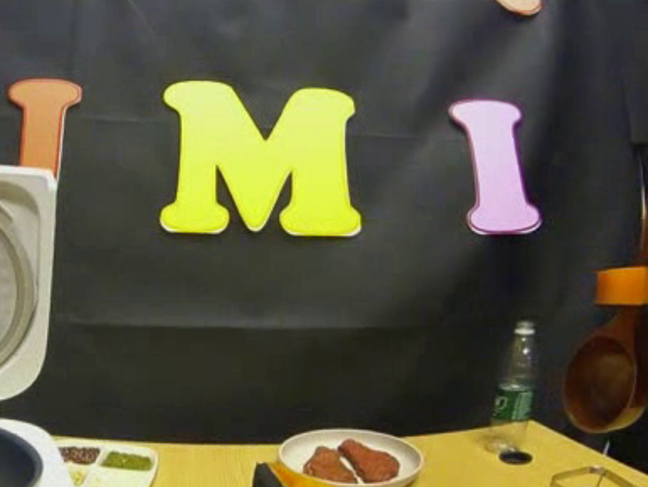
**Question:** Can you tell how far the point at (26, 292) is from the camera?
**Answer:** 37.9 cm

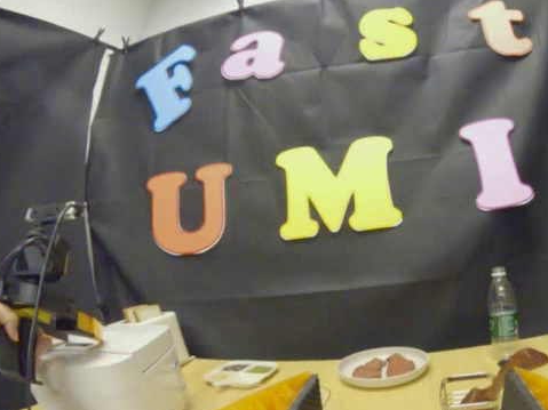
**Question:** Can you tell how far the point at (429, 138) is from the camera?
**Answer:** 97.4 cm

